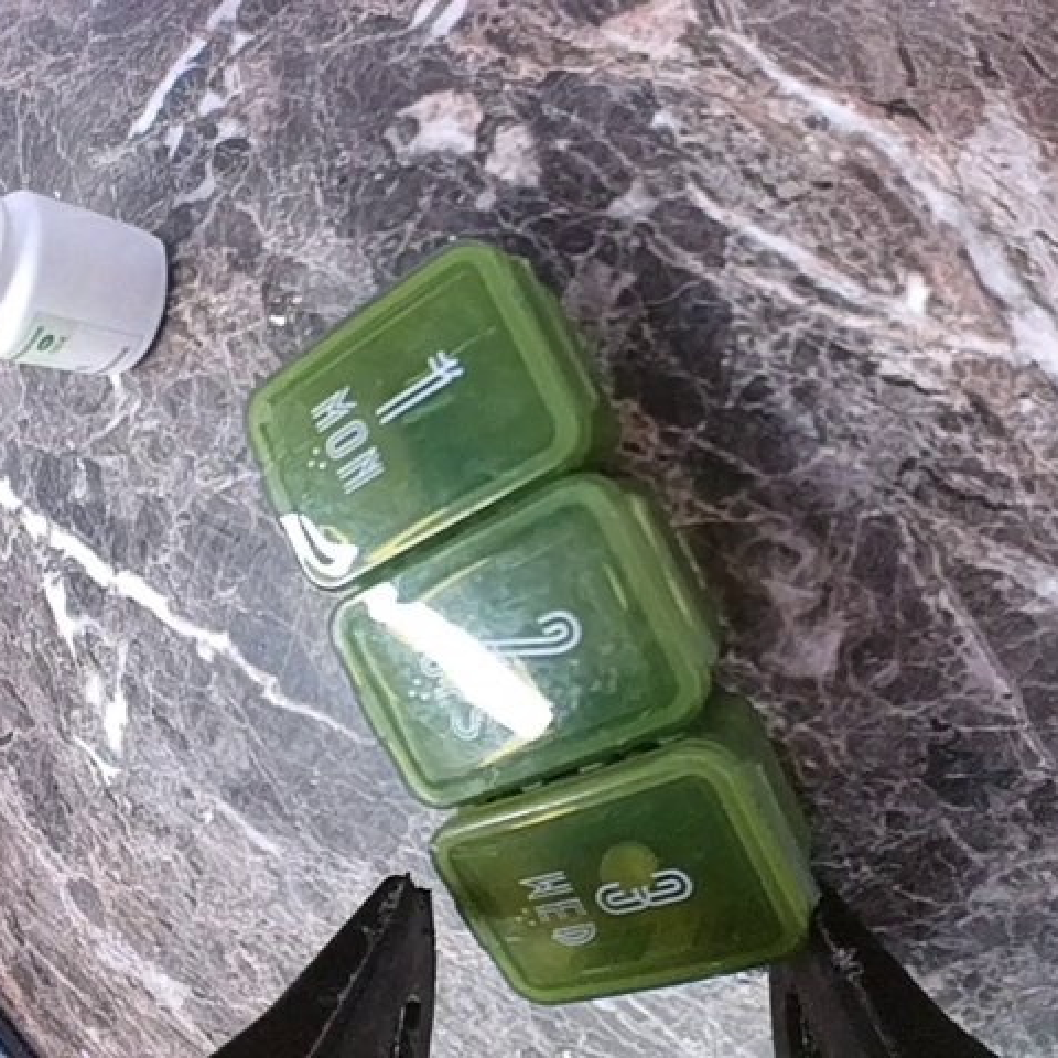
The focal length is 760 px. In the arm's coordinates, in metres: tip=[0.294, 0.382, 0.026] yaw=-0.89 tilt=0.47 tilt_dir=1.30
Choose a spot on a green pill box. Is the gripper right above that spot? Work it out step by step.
Green pill box: at (450, 397)
Going straight down, the gripper lands at: (601, 914)
Error right in the image ≈ -0.013 m
Error up in the image ≈ 0.067 m
Image right, in the arm's axes = (cos(yaw), sin(yaw)) = (cos(-0.89), sin(-0.89)) = (0.629, -0.777)
Image up, in the arm's axes = (-sin(yaw), cos(yaw)) = (0.777, 0.629)
Move = error right · image right + error up · image up = -0.013 · (0.629, -0.777) + 0.067 · (0.777, 0.629) = (0.044, 0.052) m
New position = tip + move = (0.294, 0.382) + (0.044, 0.052) = (0.338, 0.434) m
Distance to move = √(0.044² + 0.052²) = 0.068 m
Lined up (within 0.02 m)? 0.068 ≥ 0.02, so no
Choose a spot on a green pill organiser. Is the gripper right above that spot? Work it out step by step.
Green pill organiser: at (646, 871)
Going straight down, the gripper lands at: (601, 914)
Error right in the image ≈ 0.010 m
Error up in the image ≈ 0.017 m
Image right, in the arm's axes = (cos(yaw), sin(yaw)) = (cos(-0.89), sin(-0.89)) = (0.629, -0.777)
Image up, in the arm's axes = (-sin(yaw), cos(yaw)) = (0.777, 0.629)
Move = error right · image right + error up · image up = 0.010 · (0.629, -0.777) + 0.017 · (0.777, 0.629) = (0.019, 0.003) m
New position = tip + move = (0.294, 0.382) + (0.019, 0.003) = (0.313, 0.385) m
Distance to move = √(0.019² + 0.003²) = 0.019 m
Lined up (within 0.02 m)? 0.019 < 0.02, so yes
